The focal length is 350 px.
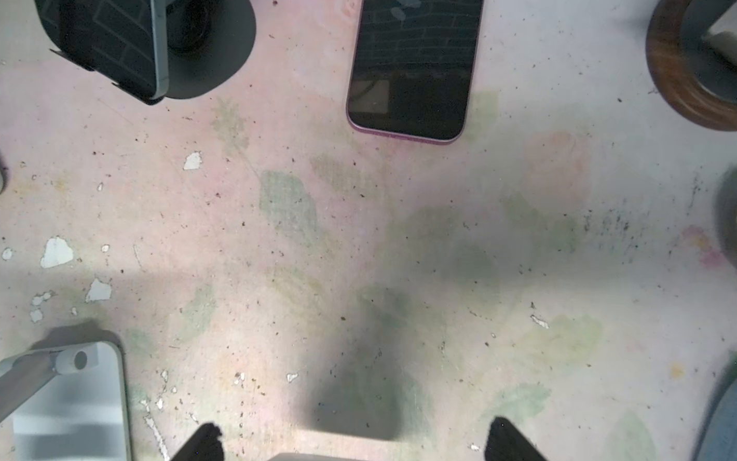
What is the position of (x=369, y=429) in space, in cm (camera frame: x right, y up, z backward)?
(0.0, -11.0, -20.6)

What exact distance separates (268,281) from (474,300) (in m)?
0.124

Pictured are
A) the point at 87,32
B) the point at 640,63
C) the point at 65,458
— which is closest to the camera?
the point at 87,32

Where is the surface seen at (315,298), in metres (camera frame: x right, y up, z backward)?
(-0.033, -0.039, -0.210)

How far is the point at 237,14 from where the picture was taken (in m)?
0.218

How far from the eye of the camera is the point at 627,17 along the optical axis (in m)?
0.225

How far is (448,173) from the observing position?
0.709 ft

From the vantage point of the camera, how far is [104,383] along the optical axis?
0.194 m

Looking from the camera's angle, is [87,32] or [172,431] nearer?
[87,32]

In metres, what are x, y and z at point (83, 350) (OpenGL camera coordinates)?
(-0.160, -0.063, -0.186)

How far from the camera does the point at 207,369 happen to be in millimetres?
205

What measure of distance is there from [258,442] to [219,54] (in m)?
0.223

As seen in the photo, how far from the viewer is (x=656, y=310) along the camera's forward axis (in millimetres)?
215

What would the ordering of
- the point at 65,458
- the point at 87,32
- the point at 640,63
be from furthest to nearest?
the point at 640,63 → the point at 65,458 → the point at 87,32

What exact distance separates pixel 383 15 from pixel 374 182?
3.65 inches

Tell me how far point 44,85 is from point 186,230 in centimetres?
12.7

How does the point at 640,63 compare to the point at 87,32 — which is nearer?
the point at 87,32

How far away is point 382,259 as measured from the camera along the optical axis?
0.212 m

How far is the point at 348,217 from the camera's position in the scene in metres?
0.213

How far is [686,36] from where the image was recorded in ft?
0.704

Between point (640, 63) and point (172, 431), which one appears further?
point (640, 63)

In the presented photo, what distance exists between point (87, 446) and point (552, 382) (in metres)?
0.274

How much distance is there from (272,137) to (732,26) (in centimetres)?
23.6
